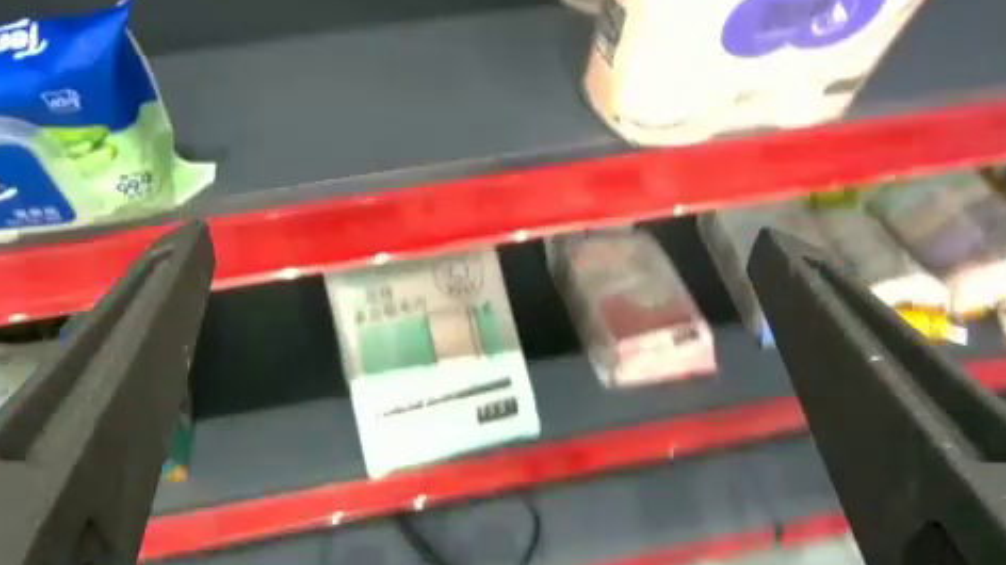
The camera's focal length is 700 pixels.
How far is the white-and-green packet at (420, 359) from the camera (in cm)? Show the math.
True span ≈ 17.1 cm
Opposite edges: (346, 377), (516, 337)
Span in pixels = √((516 − 346)² + (377 − 337)²) = 175 px
Depth = focal length × true span / span in pixels = 700 × 17.1 / 175 = 68.4 cm
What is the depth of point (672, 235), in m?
0.85
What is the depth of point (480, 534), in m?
1.02
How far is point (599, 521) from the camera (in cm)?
106.1
